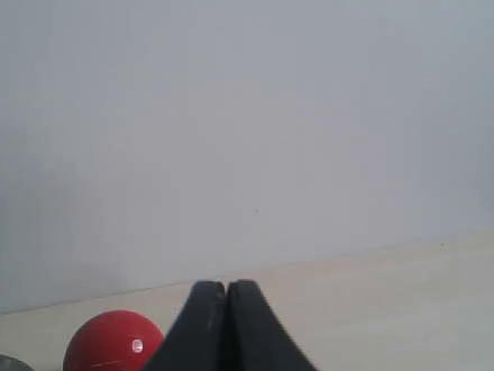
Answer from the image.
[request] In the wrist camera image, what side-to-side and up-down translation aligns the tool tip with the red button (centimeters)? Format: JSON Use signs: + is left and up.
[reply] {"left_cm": 9.5, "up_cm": -23.8}
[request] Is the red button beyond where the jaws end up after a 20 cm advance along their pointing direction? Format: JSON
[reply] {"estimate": true}
